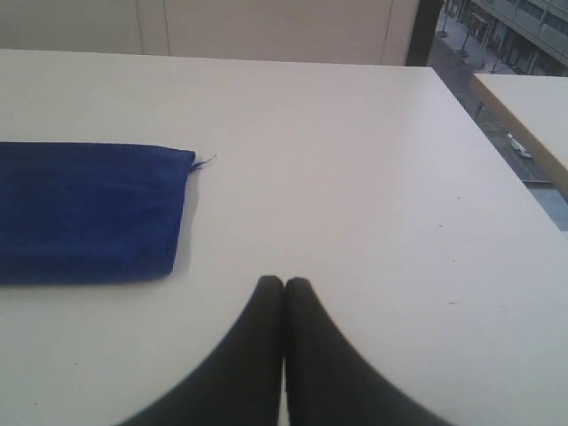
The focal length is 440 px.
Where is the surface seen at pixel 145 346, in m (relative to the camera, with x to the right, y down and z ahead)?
(-0.089, 0.099, 0.285)

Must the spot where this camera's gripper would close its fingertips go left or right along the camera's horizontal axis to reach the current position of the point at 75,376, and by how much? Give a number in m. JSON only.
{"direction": "left", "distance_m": 0.124}

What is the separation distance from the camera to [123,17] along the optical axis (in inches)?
33.40

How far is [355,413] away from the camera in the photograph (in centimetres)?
6.1

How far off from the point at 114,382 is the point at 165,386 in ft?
0.10

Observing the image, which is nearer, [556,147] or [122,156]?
[122,156]

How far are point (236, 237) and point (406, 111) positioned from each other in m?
0.33

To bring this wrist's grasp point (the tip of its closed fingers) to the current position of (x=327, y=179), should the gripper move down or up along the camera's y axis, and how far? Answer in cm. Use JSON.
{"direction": "up", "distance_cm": 4.6}

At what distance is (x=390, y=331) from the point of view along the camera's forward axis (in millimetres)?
304

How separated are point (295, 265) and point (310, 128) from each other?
233 mm

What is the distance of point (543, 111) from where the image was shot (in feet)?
2.13

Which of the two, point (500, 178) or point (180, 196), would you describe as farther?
point (500, 178)

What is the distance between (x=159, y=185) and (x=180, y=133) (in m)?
0.12

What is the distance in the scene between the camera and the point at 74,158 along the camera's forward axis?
430 millimetres

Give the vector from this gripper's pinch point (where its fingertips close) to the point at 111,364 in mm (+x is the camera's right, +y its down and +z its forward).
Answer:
(-106, 74, 154)

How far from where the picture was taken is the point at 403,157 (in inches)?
19.41

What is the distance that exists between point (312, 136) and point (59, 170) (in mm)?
272

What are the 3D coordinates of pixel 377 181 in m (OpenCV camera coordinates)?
(0.098, -0.013, 0.451)

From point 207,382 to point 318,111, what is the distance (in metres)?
0.53

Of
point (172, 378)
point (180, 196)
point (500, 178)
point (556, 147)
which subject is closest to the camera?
point (172, 378)

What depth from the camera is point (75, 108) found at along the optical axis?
0.54 m

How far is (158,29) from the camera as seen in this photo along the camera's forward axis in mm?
870

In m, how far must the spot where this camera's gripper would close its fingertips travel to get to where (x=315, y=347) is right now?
0.04

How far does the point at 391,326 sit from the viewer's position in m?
0.31

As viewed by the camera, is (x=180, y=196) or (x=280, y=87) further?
(x=280, y=87)

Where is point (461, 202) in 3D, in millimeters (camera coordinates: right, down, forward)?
(175, 9, 430)

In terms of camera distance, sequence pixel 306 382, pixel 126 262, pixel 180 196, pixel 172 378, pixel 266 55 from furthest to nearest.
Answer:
pixel 266 55, pixel 180 196, pixel 126 262, pixel 172 378, pixel 306 382
